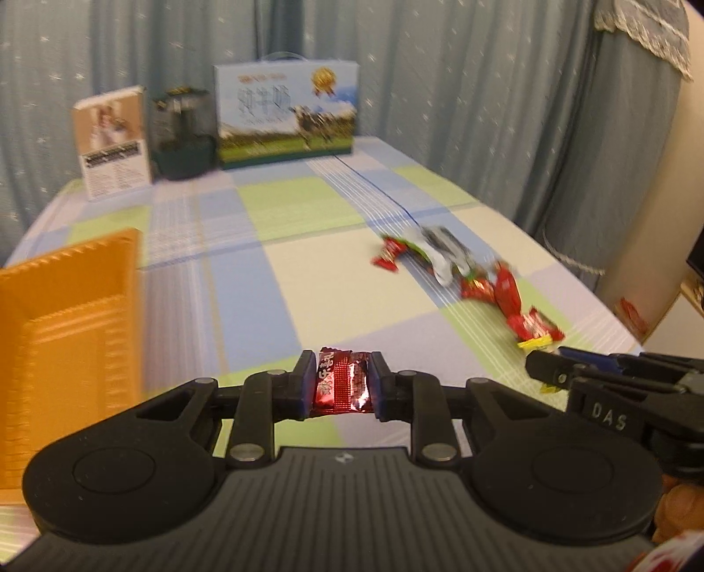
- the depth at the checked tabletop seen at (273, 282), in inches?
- 13.8 in
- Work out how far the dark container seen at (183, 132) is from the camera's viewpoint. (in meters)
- 0.498 m
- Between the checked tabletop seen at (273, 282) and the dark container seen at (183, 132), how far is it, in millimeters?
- 371 mm
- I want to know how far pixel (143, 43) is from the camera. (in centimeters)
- 50.2 cm
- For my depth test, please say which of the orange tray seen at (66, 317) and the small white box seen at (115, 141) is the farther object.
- the small white box
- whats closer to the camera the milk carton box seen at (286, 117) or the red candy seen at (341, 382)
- the red candy
